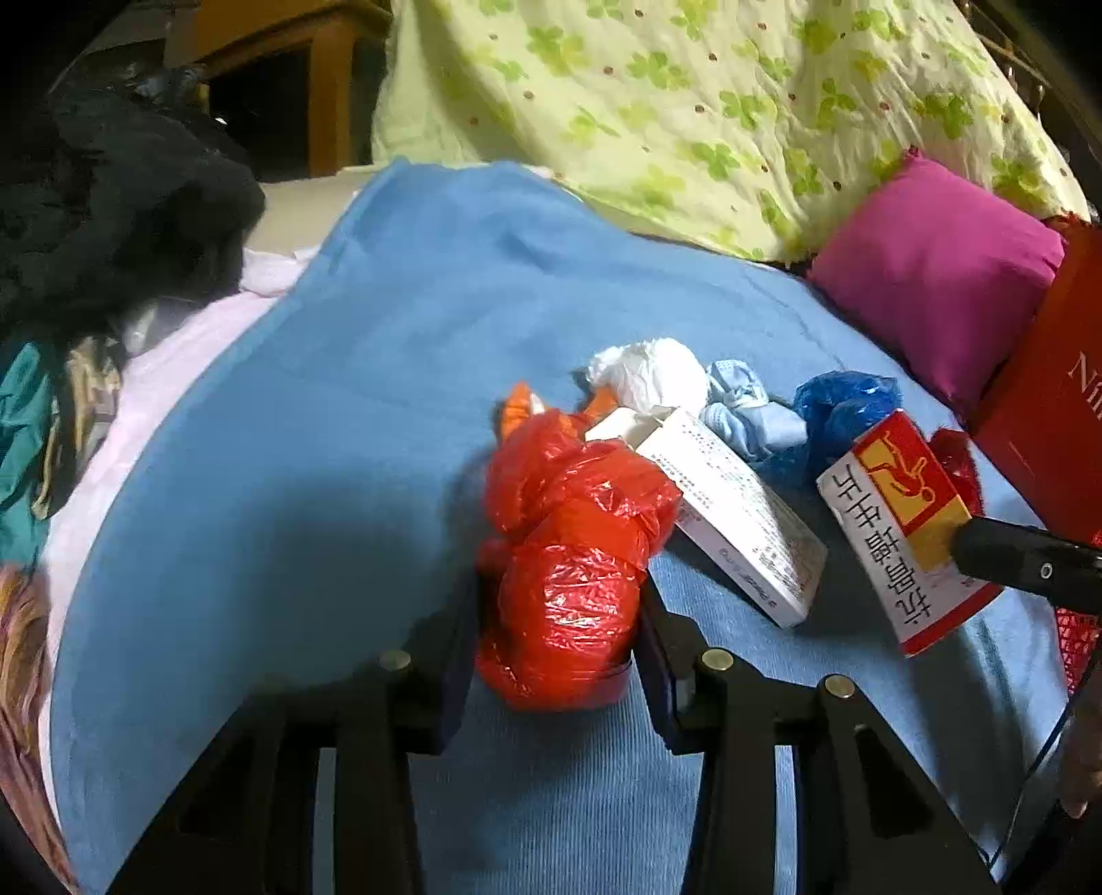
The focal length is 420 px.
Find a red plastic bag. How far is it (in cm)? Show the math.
Location: (579, 514)
Opposite edges: (486, 543), (638, 588)
Size in the image = √((638 - 486)² + (588 - 543)²) = 159 px
Physical size ≈ 4.1 cm
Depth = focal length × physical size / size in the image = 420 × 4.1 / 159 = 10.8 cm
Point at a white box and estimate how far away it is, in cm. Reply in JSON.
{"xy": [736, 520], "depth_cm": 15.5}
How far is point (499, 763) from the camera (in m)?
0.112
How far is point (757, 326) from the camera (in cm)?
34.6
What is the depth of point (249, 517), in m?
0.161
